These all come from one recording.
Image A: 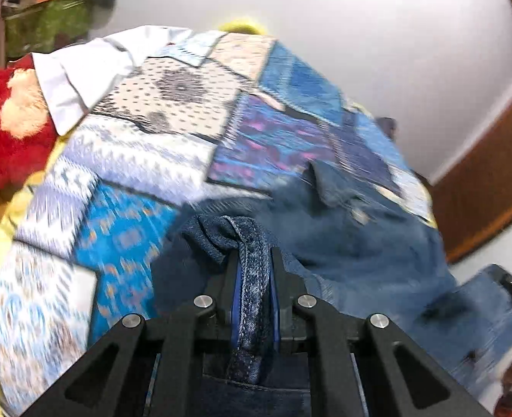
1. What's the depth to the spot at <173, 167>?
The spot at <173, 167> lies at roughly 12.2 inches from the camera.
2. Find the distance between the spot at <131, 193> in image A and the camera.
The depth of the spot at <131, 193> in image A is 10.5 inches.
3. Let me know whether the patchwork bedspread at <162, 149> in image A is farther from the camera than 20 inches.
Nope
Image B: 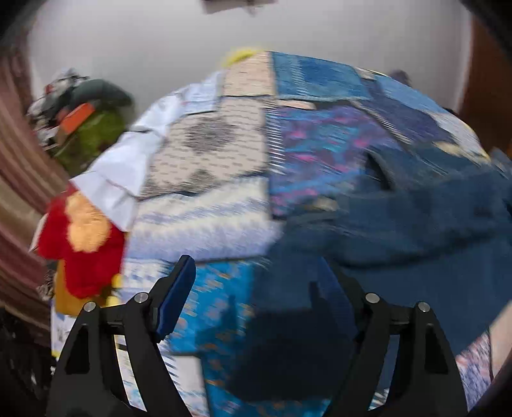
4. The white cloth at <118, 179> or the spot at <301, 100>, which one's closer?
The spot at <301, 100> and the white cloth at <118, 179> differ in depth, and the closer of them is the white cloth at <118, 179>.
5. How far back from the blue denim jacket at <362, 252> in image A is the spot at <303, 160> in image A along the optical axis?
Along the optical axis, the spot at <303, 160> in image A is offset behind the blue denim jacket at <362, 252> in image A by 3.5 inches.
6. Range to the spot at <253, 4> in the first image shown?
The range from the camera to the spot at <253, 4> in the first image shown is 36.2 inches.
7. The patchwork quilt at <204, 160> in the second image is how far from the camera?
In camera coordinates, the patchwork quilt at <204, 160> in the second image has a depth of 13.0 inches.
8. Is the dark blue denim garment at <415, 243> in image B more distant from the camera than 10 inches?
Nope
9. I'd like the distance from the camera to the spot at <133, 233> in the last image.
The distance from the camera to the spot at <133, 233> in the last image is 9.6 inches.
